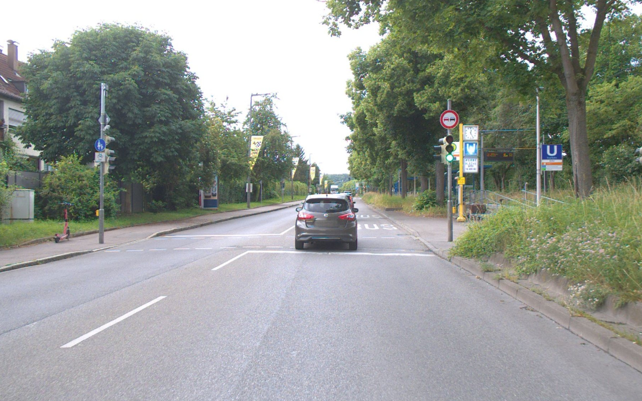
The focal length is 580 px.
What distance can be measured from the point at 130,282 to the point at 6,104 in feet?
98.6

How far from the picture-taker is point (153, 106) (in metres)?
29.0

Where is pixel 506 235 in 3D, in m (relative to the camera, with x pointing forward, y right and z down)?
(11.38, 3.67, 0.66)

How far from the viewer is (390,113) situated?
32.6 m

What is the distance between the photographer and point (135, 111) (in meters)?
28.1

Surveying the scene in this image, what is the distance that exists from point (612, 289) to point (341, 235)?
8.94 metres

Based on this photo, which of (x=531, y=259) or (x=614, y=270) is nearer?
(x=614, y=270)

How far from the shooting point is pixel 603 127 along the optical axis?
46.5 m

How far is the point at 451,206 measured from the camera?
35.1 metres

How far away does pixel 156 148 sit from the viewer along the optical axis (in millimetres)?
29002

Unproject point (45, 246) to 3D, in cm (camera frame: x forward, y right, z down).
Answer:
(1806, -861, 139)

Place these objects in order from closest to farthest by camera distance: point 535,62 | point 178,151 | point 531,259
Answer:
1. point 531,259
2. point 535,62
3. point 178,151

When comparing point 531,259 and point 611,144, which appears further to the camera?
point 611,144

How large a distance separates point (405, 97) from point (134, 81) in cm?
1464

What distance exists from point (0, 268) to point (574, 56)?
13.5 metres

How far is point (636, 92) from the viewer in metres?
44.2

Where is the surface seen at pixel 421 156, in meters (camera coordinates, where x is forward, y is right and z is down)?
(36.83, 6.47, -2.71)

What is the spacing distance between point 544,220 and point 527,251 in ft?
2.51

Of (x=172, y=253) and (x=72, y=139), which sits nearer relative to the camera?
(x=172, y=253)

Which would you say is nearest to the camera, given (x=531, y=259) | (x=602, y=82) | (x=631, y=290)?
(x=631, y=290)

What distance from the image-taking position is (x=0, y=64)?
43102mm

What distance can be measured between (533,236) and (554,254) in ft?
4.93

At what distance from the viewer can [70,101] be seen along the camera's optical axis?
29.0 m
